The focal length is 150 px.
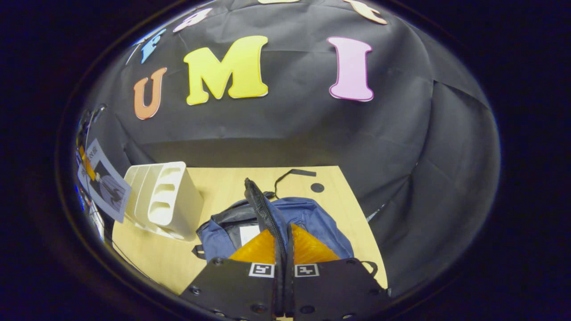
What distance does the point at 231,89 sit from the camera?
0.44 meters

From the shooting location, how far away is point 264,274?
61 millimetres

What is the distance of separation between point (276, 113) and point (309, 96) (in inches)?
5.40

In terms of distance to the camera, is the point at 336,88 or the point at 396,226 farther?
the point at 396,226

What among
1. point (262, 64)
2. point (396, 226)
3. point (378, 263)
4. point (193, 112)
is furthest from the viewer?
point (396, 226)

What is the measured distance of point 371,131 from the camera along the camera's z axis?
49.4cm

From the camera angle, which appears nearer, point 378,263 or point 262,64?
point 378,263

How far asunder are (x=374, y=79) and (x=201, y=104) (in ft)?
2.20

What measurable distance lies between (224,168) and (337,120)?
567 millimetres

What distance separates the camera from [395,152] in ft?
1.72

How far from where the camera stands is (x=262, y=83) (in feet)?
1.37

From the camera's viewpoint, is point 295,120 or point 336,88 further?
point 295,120

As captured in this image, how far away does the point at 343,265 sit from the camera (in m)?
0.06

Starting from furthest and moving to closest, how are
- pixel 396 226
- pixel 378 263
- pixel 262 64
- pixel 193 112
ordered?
pixel 396 226 → pixel 193 112 → pixel 262 64 → pixel 378 263

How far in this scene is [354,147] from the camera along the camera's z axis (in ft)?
1.86

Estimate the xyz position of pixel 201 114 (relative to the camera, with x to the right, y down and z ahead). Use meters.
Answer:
(-0.337, -0.285, 0.500)

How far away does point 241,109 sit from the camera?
48.6cm

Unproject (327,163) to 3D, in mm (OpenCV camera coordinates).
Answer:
(209, -60, 661)

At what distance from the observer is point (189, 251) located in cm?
33.5

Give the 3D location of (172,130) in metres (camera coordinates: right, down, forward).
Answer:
(-0.535, -0.242, 0.540)

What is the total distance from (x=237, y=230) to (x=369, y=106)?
2.119 ft

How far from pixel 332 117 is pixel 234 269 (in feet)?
1.81

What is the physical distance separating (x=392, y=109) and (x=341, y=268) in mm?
632
